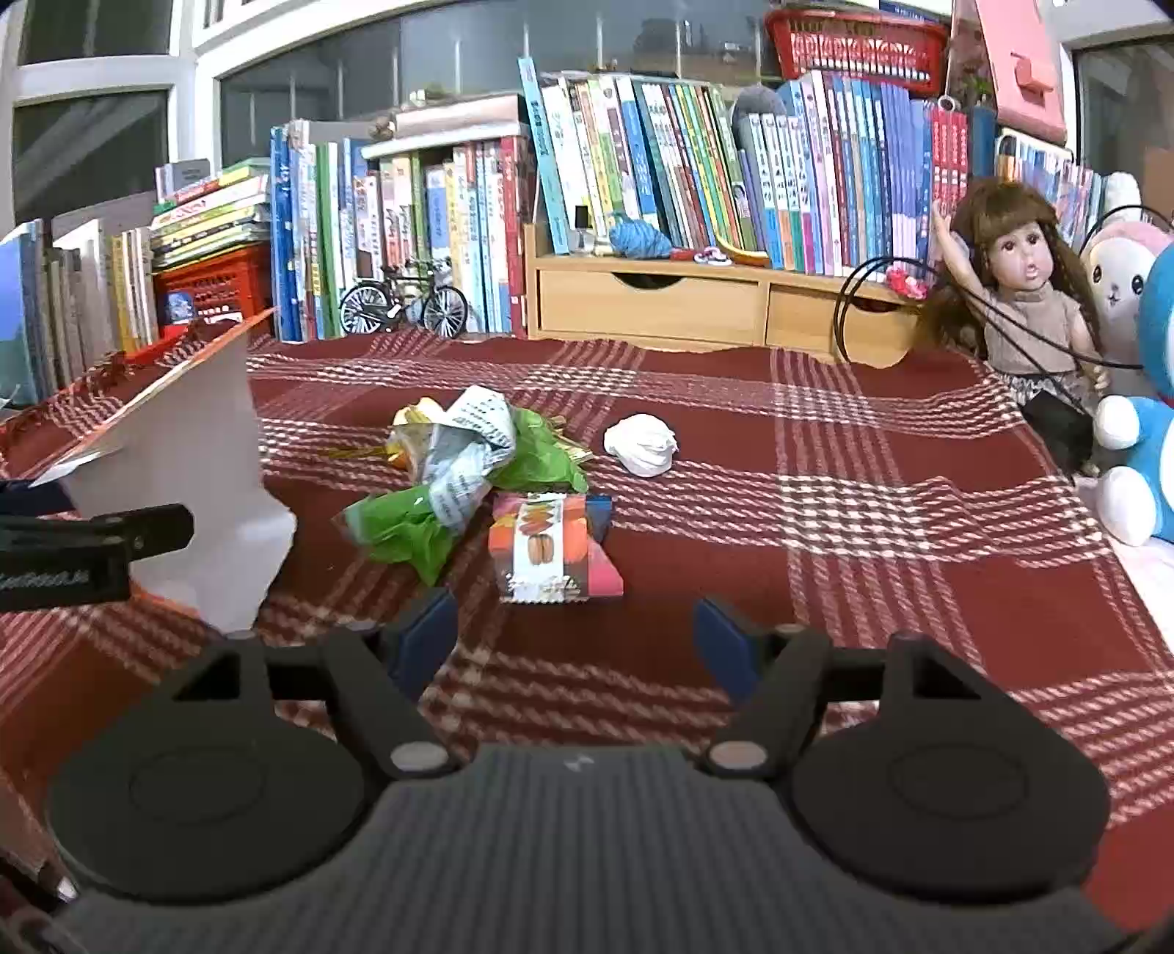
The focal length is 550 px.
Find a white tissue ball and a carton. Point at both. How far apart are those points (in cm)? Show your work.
White tissue ball: pixel (642, 444), depth: about 30.0 cm
Carton: pixel (191, 470), depth: about 22.0 cm
Offset in the image plane: about 22.6 cm
Depth offset = 30.0 - 22.0 = 8.0 cm
Distance = sqrt(offset in the image plane^2 + depth offset^2) = sqrt(22.6^2 + 8.0^2) = 24.0 cm
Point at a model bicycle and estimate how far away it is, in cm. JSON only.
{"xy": [403, 301], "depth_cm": 61.7}
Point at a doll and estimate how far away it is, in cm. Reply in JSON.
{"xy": [1028, 293], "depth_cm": 34.4}
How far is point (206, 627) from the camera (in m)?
0.195
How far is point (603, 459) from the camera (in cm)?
32.6
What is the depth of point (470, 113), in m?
0.528
